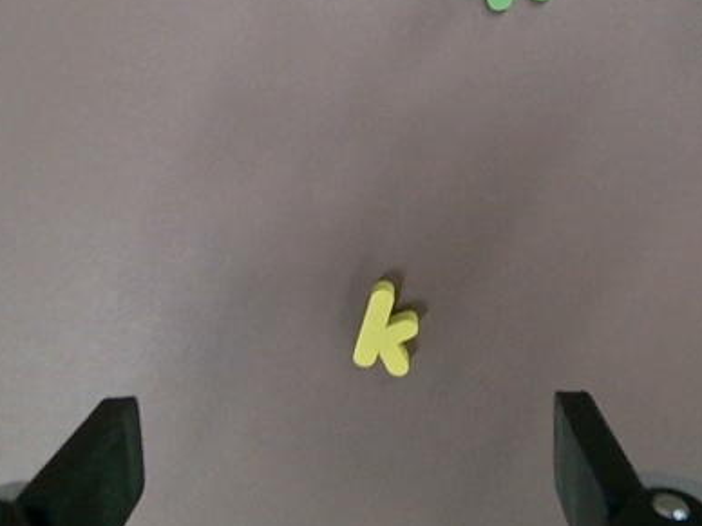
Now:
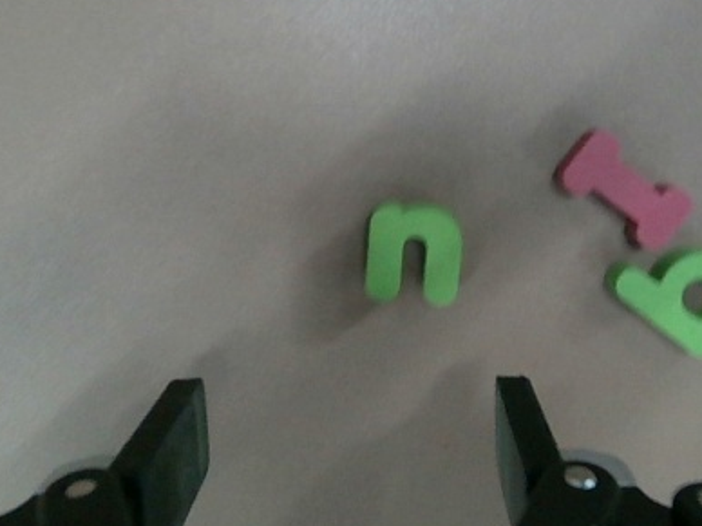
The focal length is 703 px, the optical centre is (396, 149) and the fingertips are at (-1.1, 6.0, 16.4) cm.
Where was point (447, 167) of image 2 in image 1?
out of view
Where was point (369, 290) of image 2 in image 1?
[491, 4]
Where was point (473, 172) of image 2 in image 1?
out of view
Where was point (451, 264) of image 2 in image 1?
out of view
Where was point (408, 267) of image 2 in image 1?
out of view
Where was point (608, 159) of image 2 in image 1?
out of view
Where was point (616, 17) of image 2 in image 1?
out of view
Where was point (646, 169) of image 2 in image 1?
out of view
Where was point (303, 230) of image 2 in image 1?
out of view
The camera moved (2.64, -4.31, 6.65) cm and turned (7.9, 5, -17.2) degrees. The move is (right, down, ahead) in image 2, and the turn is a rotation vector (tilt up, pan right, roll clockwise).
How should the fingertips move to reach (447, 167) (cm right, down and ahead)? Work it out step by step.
In image 1: out of view, so can't triangulate
Estimated depth: about 17.7 cm
Right of the camera = (x - centre x) * depth / focal length = (447 - 396) * 17.7 / 703 = 1.3 cm
Down from the camera = (y - centre y) * depth / focal length = (167 - 149) * 17.7 / 703 = 0.5 cm
Offset = (right, down, depth) - fingertips = (1.3, 0.5, 17.7) - (-1.1, 6.0, 16.4) = (2.4, -5.5, 1.3) cm
Is that point where the fingertips would close? no
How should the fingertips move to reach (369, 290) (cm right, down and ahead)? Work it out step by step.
In image 1: (491, 4)
Lens distortion: small
Without the rotation = (491, 4) rotated by (-7.9, -5, 17.2) degrees = (452, 127)
Shift in y = 127 - 290 = -163 px
Pixels from centre = 127 - 149 = -22 px
Depth = (focal length * move down - pixels from centre * move ahead) / shift = (703 * (-4.31) - (-22) * 6.65) / (-163) = (-3029.93 - (-146.3)) / (-163) = -2883.63 / (-163) = 17.7 cm
Right of the camera = (x - centre x) * depth / focal length = (369 - 396) * 17.7 / 703 = -0.7 cm
Down from the camera = (y - centre y) * depth / focal length = (290 - 149) * 17.7 / 703 = 3.6 cm
Offset = (right, down, depth) - fingertips = (-0.7, 3.6, 17.7) - (-1.1, 6.0, 16.4) = (0.4, -2.4, 1.3) cm
Is that point where the fingertips would close? no
